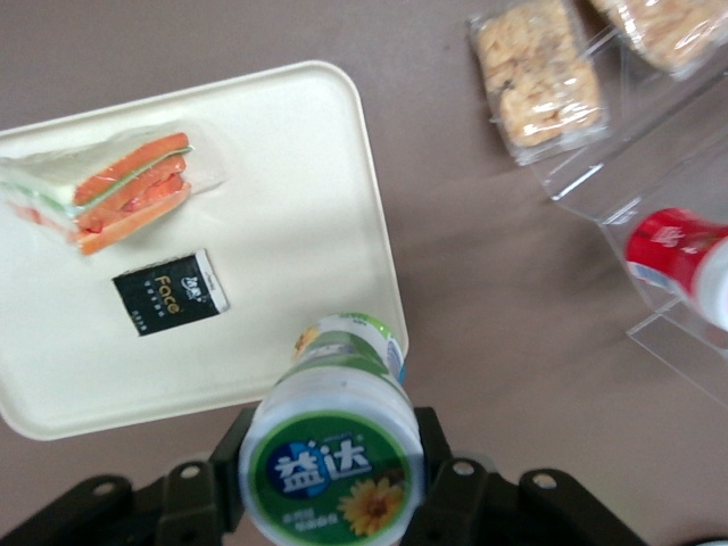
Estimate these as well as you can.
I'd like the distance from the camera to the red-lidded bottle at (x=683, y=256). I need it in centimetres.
About 23.5 cm
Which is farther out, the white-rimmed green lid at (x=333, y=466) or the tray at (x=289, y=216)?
The tray
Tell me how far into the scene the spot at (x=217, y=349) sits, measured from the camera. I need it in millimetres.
About 398 mm
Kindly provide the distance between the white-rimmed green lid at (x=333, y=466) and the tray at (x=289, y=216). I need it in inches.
About 10.5 in
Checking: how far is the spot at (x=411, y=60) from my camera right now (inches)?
About 13.0 in
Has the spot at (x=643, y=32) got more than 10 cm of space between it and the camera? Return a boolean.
True
